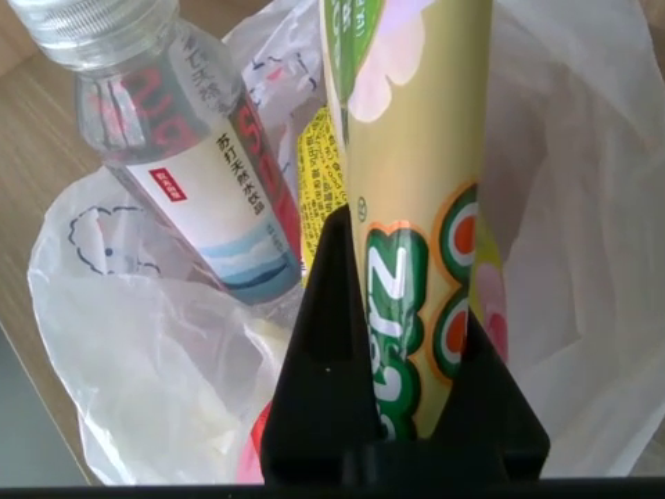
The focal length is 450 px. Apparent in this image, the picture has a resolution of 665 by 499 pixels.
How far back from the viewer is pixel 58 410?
0.247m

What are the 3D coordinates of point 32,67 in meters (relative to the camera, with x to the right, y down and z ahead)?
(-0.288, -0.175, 0.422)

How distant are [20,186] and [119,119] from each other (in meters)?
0.287

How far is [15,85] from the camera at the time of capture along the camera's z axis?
1.354 ft

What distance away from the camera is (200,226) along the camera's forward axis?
156mm

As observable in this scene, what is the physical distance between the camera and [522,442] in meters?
0.065

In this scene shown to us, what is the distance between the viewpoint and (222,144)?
0.141 metres

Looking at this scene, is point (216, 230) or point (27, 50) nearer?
point (216, 230)

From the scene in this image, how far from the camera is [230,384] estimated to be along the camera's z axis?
0.529 feet

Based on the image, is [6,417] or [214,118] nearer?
[214,118]

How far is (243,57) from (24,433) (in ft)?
3.478

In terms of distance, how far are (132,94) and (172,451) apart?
11.8 cm

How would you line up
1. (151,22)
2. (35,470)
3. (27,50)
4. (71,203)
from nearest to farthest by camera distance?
(151,22) < (71,203) < (27,50) < (35,470)

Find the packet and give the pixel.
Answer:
(423,167)

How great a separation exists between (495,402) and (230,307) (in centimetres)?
12.8

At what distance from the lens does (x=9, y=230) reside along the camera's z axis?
32.3 cm

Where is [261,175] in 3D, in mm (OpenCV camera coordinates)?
(-26, -27, 161)

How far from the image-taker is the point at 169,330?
0.175 m
